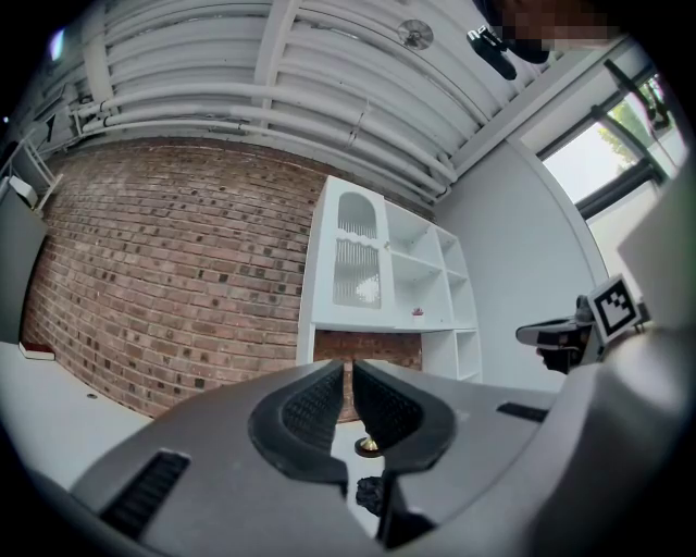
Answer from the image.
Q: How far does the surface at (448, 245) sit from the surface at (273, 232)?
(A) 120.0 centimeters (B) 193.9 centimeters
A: (A)
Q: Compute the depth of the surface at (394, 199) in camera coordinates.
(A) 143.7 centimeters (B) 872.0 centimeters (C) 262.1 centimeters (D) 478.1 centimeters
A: (A)
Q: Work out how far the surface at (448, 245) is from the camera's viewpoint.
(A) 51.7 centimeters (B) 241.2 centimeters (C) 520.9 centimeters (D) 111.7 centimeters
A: (D)
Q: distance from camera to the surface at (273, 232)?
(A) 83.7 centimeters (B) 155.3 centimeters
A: (A)
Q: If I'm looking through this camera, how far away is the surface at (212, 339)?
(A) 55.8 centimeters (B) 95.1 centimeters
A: (A)
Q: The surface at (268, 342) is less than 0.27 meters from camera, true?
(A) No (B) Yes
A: (A)
